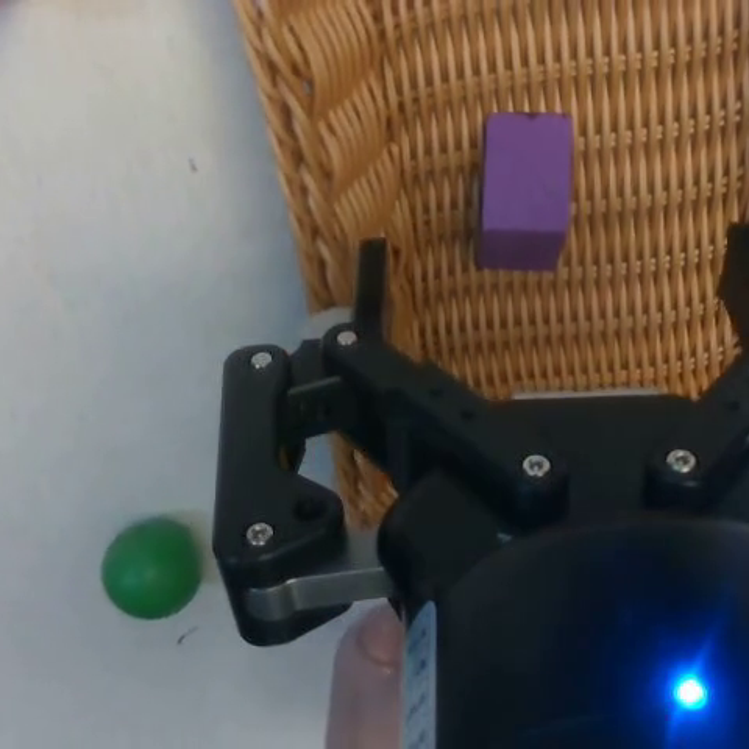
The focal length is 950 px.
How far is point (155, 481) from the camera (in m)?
0.433
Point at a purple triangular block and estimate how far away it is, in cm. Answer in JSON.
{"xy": [525, 189], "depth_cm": 32.2}
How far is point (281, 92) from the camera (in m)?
0.282
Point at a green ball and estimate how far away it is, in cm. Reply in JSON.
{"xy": [150, 570], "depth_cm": 41.7}
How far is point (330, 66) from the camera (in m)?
0.295
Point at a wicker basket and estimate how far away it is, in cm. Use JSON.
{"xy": [305, 139], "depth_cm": 28.8}
